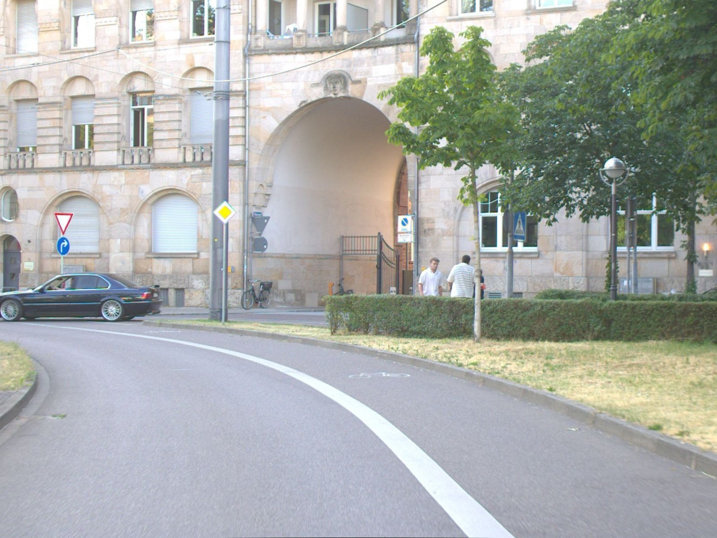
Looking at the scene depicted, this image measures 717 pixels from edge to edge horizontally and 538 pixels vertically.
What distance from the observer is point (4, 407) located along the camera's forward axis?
63.9 ft

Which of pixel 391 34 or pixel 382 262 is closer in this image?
pixel 391 34

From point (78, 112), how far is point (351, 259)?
41.4ft

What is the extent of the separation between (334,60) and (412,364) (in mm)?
32102

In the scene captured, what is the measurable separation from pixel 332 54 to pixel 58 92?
1255 cm

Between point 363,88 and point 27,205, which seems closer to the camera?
point 363,88

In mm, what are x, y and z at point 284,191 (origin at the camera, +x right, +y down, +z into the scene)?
(-2809, -2918, 58349)

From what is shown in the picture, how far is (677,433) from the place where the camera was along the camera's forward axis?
1485 cm

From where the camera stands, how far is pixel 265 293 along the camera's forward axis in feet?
190

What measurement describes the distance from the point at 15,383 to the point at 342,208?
4016 centimetres

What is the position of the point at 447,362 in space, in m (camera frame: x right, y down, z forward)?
(1.55, 1.63, 26.78)

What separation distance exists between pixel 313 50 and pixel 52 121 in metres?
12.7

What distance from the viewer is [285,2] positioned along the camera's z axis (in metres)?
58.3

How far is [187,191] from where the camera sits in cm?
5956

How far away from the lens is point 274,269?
58.3 meters

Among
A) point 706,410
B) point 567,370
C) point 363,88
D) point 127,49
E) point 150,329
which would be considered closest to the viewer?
point 706,410

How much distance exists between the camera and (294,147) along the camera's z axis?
57843 mm

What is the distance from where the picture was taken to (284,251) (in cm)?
5899

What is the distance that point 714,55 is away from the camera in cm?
2243

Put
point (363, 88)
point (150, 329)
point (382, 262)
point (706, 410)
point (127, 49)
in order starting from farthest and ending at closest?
point (382, 262) → point (127, 49) → point (363, 88) → point (150, 329) → point (706, 410)

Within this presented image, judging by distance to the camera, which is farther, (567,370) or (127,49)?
(127,49)

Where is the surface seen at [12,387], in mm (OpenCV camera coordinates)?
(-5065, 1728, 22483)

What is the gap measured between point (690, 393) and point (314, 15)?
141ft
